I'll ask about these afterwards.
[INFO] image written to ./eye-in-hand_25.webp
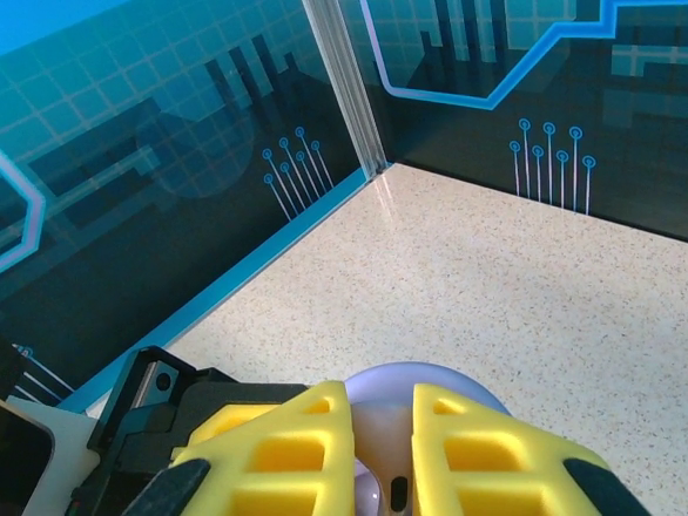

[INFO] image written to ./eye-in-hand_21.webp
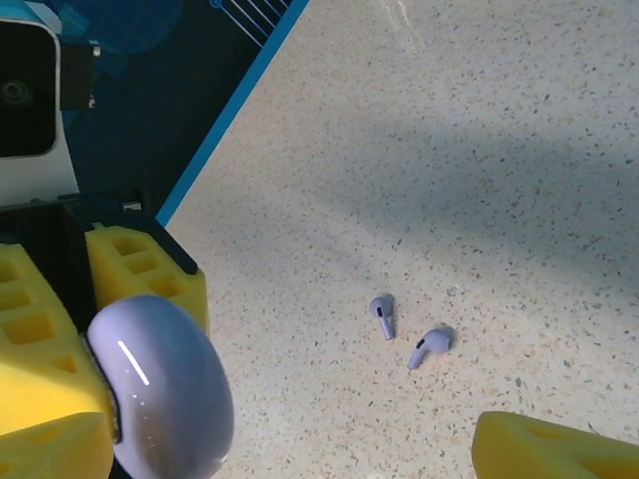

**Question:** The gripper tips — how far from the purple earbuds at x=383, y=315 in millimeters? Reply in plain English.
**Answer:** It's 229 millimetres.

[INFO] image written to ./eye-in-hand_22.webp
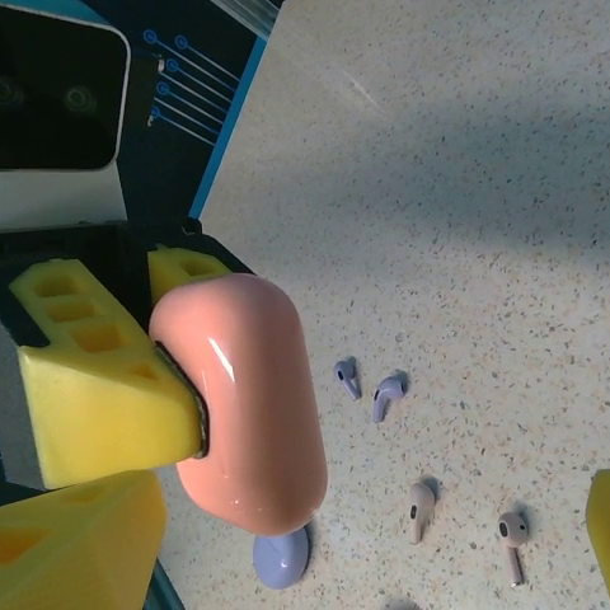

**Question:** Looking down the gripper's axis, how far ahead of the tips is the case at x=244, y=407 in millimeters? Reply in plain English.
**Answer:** Still 12 millimetres.

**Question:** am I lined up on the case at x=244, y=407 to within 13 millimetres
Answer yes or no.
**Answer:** No.

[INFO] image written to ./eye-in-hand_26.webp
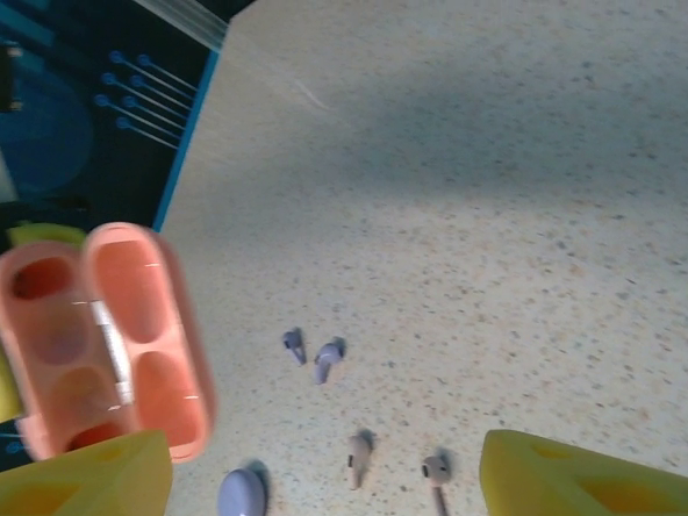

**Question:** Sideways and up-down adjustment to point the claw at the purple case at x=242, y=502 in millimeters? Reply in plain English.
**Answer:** Roughly 60 millimetres to the left and 230 millimetres down.

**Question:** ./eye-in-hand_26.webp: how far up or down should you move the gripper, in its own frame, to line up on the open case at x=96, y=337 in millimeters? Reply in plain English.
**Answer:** The open case at x=96, y=337 is 10 millimetres up.

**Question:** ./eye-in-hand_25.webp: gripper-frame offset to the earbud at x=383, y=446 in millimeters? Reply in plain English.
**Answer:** To get to the earbud at x=383, y=446: 0 millimetres to the left, 1 millimetre down and 8 millimetres back.

